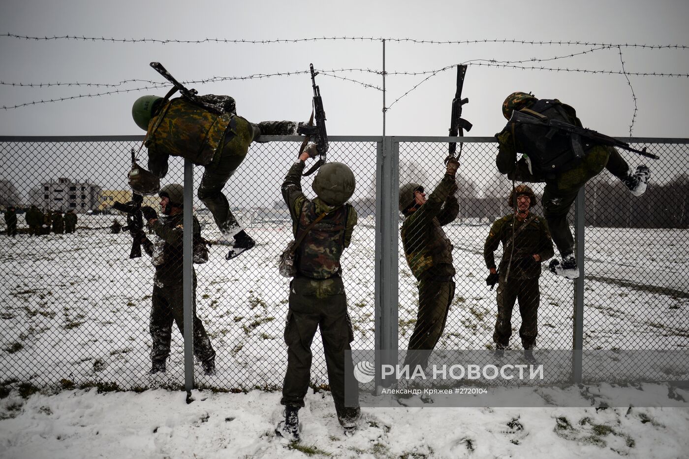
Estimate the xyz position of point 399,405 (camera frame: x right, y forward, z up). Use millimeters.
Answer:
(526, 3264, -1673)

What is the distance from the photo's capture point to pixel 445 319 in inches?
139

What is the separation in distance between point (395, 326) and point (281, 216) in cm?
155

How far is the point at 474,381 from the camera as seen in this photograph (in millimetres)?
3709

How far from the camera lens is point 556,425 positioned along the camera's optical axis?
2.96 m

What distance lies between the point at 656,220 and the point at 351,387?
4293mm

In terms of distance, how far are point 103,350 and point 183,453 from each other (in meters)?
2.42

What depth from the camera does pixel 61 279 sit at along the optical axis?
309 inches

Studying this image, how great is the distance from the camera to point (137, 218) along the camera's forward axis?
12.1 ft

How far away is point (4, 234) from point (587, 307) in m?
22.3

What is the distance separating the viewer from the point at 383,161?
3322 millimetres

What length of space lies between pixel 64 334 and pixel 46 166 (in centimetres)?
245

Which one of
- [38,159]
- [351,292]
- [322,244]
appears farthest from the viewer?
[351,292]

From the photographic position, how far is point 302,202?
2807mm

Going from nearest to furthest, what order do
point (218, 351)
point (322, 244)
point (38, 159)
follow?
point (322, 244) < point (38, 159) < point (218, 351)

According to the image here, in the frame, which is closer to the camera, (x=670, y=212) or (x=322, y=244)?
(x=322, y=244)

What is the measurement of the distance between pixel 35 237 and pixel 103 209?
1749cm

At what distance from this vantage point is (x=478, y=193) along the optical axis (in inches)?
151

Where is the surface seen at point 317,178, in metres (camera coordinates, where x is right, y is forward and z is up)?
(-0.22, 2.72, 0.41)

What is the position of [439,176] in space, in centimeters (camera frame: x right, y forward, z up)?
(93, 337, 52)

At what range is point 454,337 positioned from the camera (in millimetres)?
4828

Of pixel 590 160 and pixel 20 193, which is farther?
pixel 20 193

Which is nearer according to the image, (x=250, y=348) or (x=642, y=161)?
(x=642, y=161)
